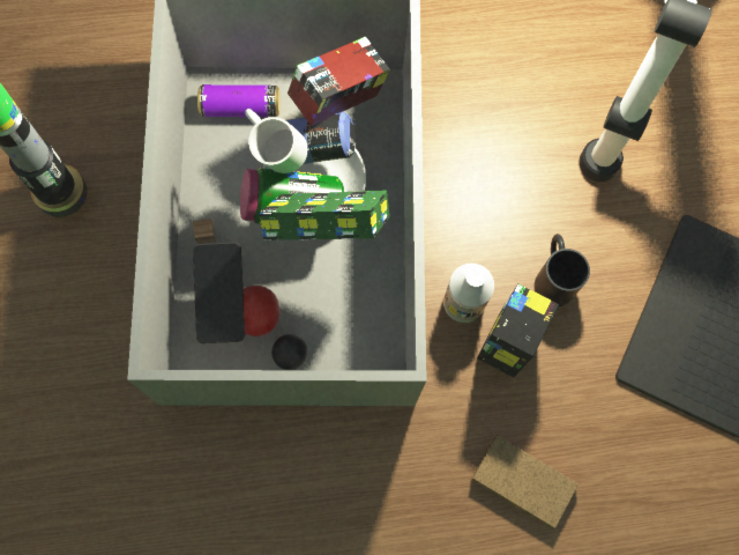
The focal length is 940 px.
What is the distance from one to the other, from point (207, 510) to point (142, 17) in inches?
33.74

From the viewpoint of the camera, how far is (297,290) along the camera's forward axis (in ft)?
4.99

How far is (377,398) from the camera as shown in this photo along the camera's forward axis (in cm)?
140.5

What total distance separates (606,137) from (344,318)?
0.50 metres

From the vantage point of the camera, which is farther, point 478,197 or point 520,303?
point 478,197

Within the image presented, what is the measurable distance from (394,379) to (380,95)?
22.71 inches

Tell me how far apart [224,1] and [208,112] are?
203mm

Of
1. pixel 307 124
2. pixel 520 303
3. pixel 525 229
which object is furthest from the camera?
pixel 525 229

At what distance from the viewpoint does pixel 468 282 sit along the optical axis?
138.0 centimetres

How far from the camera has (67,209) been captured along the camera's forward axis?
1.53m

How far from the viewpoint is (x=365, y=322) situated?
150.8 centimetres

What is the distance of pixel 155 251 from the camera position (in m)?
1.36

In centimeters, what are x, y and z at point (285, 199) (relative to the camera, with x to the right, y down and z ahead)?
(-12.2, -11.4, 137.3)

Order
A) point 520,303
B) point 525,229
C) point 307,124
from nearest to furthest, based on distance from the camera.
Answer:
point 520,303
point 307,124
point 525,229

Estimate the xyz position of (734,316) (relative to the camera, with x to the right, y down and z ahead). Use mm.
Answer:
(589, 62, 1514)

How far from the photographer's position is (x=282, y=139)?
142.0 centimetres

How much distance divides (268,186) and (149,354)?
30.0 centimetres

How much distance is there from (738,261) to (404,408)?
23.63 inches

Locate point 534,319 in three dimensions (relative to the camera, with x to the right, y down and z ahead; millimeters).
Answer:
(236, 60, 1348)

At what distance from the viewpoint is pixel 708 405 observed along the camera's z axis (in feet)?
4.83

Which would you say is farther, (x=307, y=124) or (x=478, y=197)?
(x=478, y=197)

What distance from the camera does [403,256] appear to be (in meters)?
1.54
